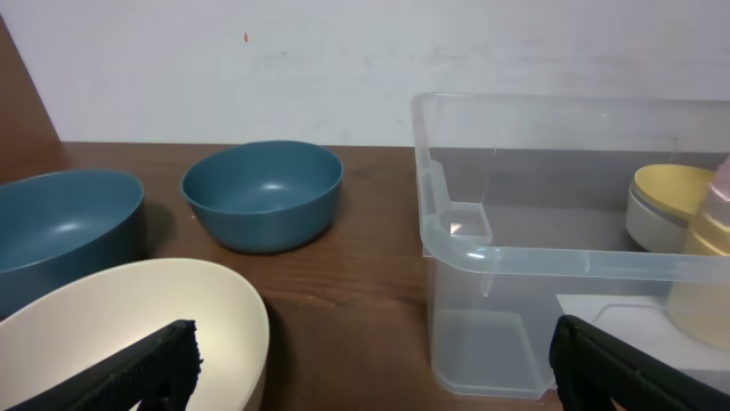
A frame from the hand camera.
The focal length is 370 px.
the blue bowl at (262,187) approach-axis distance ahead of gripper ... 36.4 centimeters
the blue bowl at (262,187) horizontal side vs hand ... left
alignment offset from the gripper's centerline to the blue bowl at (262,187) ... left: 13.3 centimeters, down: 11.5 centimeters
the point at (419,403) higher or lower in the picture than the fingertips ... lower
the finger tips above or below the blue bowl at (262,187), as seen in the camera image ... below
